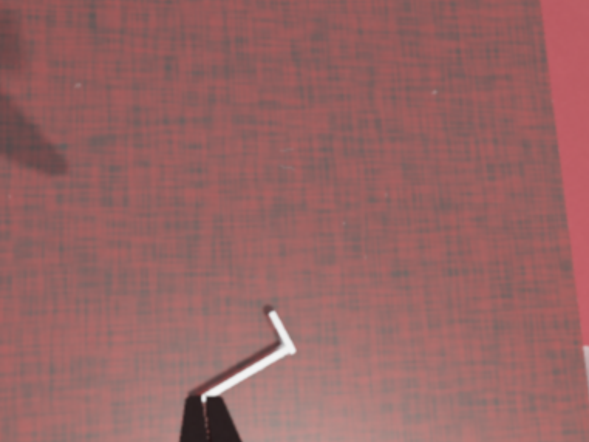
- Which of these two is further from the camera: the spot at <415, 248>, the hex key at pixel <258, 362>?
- the spot at <415, 248>
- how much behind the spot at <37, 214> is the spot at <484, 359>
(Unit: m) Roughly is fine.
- 0.07 m
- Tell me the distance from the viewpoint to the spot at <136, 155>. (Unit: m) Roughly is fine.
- 0.26 m
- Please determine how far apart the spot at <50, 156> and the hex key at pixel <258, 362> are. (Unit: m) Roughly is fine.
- 0.15 m
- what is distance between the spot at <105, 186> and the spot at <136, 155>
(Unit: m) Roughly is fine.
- 0.02 m
